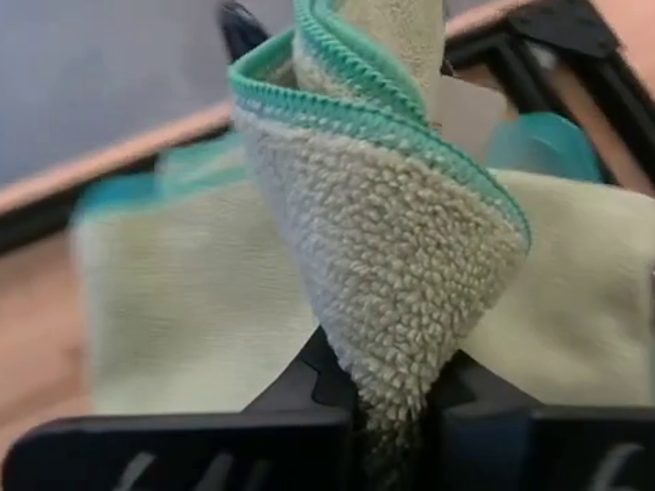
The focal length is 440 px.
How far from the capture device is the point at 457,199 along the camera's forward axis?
0.07 m

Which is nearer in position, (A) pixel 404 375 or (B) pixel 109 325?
(A) pixel 404 375

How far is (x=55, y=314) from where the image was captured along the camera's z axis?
0.888ft

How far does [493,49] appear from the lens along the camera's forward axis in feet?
0.99

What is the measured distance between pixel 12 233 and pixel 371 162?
0.973ft

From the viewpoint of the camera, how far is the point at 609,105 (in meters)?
0.30

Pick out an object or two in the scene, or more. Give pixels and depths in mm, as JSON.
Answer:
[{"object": "pale sage towel", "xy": [384, 246], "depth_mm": 72}]

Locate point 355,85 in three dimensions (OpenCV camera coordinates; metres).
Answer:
(0.005, -0.029, 0.080)

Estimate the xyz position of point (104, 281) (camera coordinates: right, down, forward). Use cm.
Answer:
(-9.9, 1.6, 19.7)

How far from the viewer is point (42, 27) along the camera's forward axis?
1.23m

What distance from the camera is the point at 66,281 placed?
276 mm

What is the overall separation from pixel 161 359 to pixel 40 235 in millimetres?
155

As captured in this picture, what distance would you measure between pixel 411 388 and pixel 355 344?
0.037 ft

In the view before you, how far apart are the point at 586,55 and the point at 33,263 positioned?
15.13 inches

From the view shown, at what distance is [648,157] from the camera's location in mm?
286

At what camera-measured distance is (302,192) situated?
2.98 inches

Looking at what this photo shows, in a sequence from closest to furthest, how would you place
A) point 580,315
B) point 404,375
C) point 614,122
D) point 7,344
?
point 404,375
point 580,315
point 7,344
point 614,122

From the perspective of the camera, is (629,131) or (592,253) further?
(629,131)
